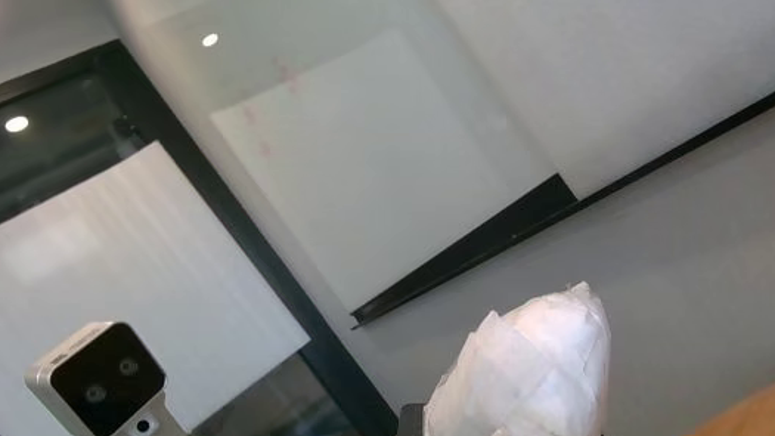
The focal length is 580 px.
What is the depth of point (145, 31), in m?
1.88
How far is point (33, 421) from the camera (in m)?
1.91
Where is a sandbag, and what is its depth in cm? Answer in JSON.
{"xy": [526, 387], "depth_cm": 13.4}
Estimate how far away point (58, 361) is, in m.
0.24
